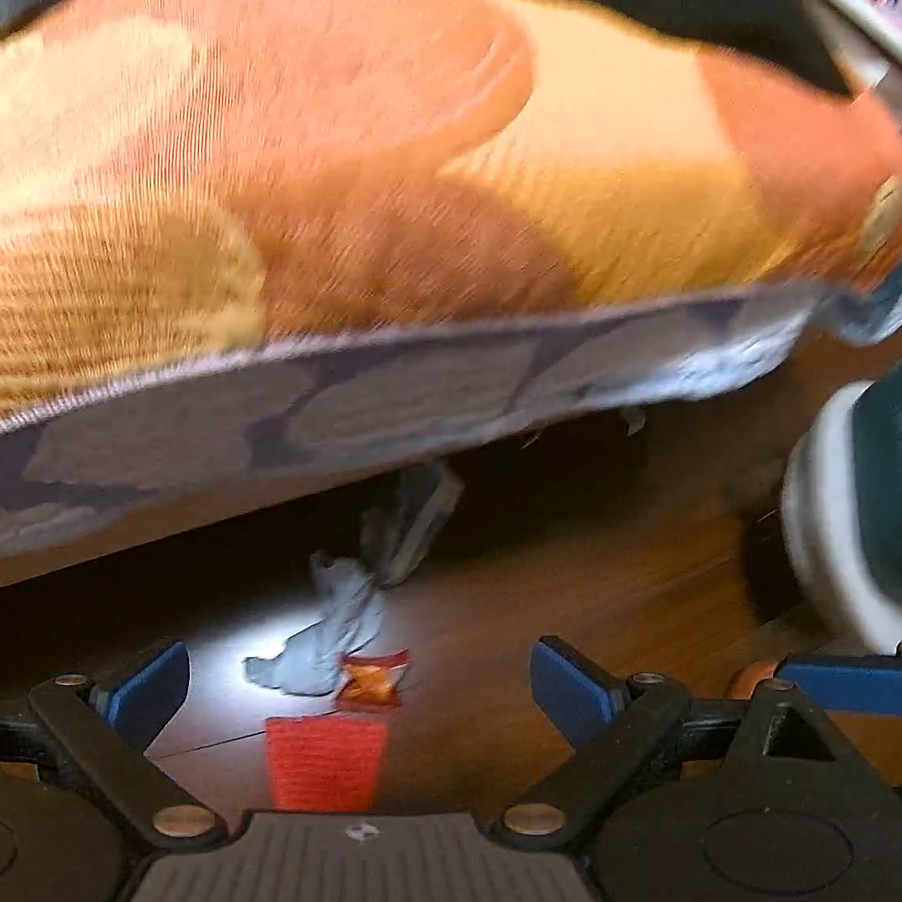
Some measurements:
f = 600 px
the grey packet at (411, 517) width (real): 5.9cm
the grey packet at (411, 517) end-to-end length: 11.8cm
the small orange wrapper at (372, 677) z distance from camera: 49.4cm
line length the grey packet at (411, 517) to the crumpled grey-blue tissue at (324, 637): 12.7cm
